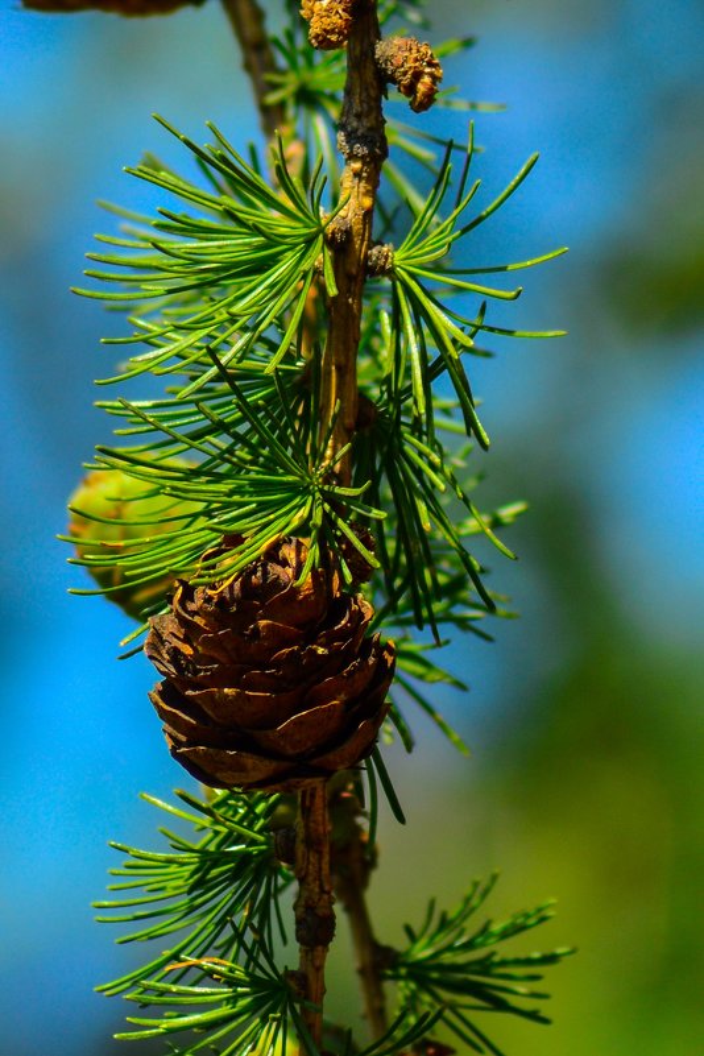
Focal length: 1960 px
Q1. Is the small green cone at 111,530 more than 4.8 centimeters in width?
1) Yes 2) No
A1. 2) No

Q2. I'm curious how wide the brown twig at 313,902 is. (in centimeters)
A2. 0.4 centimeters

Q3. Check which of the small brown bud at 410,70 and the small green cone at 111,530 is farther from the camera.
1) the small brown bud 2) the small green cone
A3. 2) the small green cone

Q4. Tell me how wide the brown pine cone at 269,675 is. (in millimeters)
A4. 25 millimeters

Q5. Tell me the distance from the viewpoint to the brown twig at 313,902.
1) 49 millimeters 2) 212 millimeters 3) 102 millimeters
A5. 2) 212 millimeters

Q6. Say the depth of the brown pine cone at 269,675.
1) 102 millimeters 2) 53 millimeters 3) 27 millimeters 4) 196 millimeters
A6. 4) 196 millimeters

